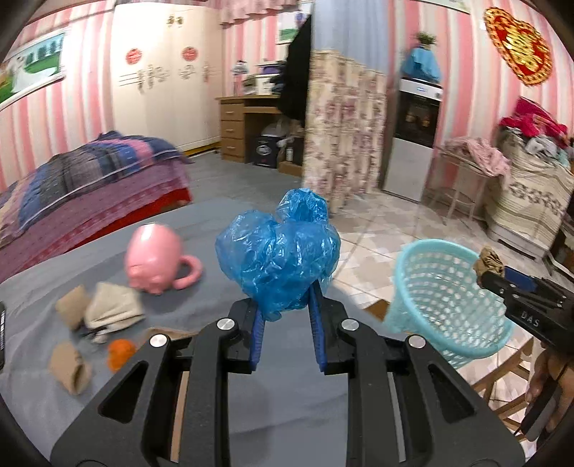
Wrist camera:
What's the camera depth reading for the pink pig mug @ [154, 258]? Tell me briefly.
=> Close to 23.4 cm.
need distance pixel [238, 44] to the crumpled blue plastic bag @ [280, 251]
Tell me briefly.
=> 326.4 cm or so.
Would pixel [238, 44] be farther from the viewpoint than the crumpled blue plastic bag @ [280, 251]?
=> Yes
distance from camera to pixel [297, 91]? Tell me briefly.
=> The camera is 141.7 cm from pixel [297, 91].
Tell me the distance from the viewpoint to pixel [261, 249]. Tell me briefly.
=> It's 9.3 cm away.
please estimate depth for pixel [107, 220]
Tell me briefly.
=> About 85.0 cm from the camera.
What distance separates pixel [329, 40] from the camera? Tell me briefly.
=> I'd say 72.5 cm.
